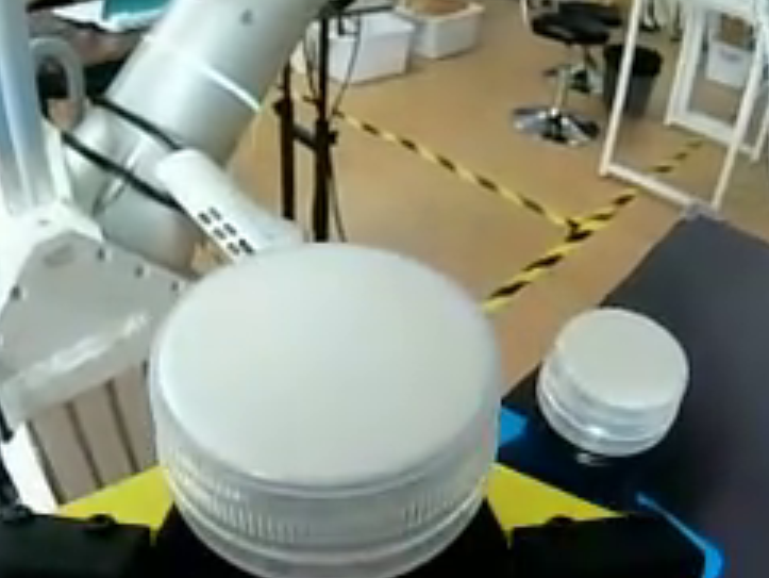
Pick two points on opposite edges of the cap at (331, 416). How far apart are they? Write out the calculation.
True size ≈ 3.9 cm
Edges: (154, 416), (496, 416)
Apparent size = 496 - 154 = 342 px
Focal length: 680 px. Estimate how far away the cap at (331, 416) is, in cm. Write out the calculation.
Distance = focal length × true size / apparent size = 680 × 3.9 / 342 = 7.8 cm
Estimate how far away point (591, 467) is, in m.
0.168
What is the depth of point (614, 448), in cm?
16.1
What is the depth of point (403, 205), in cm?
210.6
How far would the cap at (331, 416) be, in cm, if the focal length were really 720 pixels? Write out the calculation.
Distance = focal length × true size / apparent size = 720 × 3.9 / 342 = 8.2 cm
